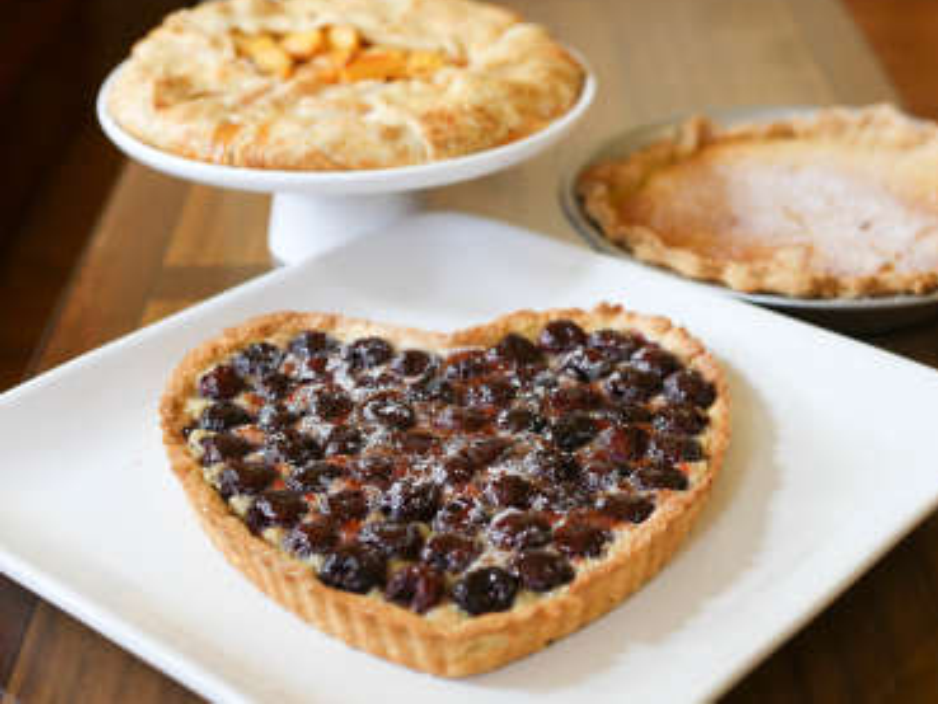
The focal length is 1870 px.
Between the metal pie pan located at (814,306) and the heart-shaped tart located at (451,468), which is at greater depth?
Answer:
The metal pie pan
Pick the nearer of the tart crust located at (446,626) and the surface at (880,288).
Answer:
The tart crust located at (446,626)
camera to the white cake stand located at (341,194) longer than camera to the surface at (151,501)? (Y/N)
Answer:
Y
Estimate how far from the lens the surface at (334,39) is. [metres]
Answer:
1.063 m
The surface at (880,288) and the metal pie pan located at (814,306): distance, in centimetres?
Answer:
3.9 cm
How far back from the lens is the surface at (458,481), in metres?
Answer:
0.793 m
